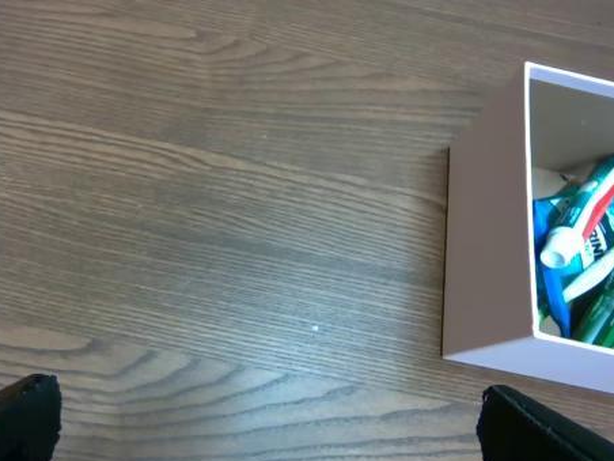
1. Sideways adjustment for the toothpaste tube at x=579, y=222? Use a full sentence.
Centering the tool tip on the toothpaste tube at x=579, y=222 calls for a sideways translation of 0.207 metres right.
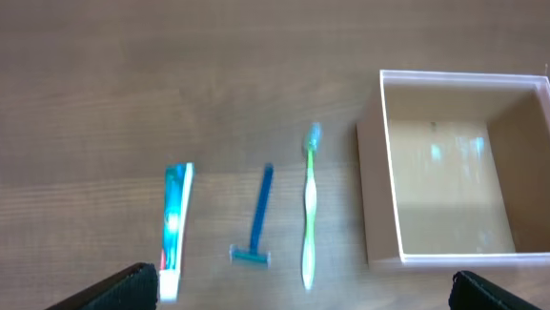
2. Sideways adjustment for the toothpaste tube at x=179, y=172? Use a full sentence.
Centering the tool tip on the toothpaste tube at x=179, y=172 calls for a sideways translation of 0.143 metres left.
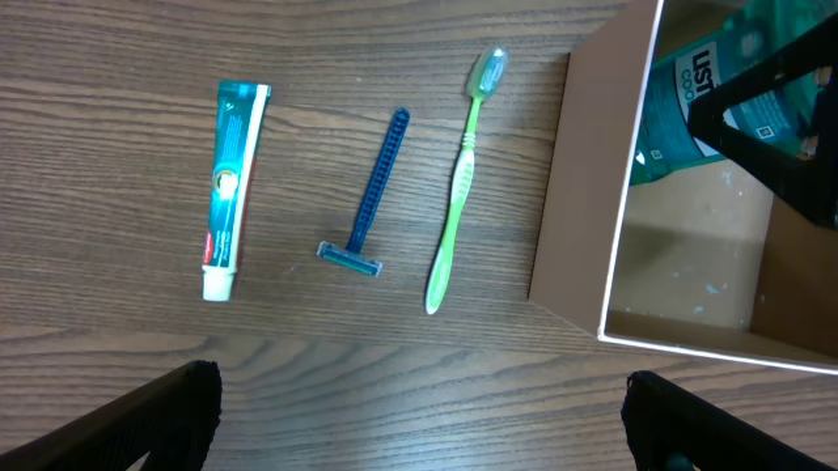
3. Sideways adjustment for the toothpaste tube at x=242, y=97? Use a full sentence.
Centering the tool tip on the toothpaste tube at x=242, y=97 calls for a sideways translation of 0.116 metres left.
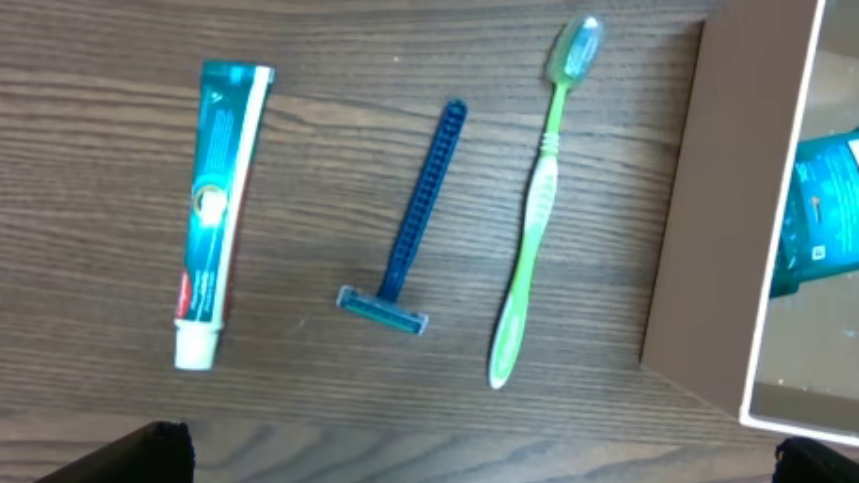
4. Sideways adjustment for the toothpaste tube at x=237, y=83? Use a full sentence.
Centering the tool tip on the toothpaste tube at x=237, y=83 calls for a sideways translation of 0.114 metres left.
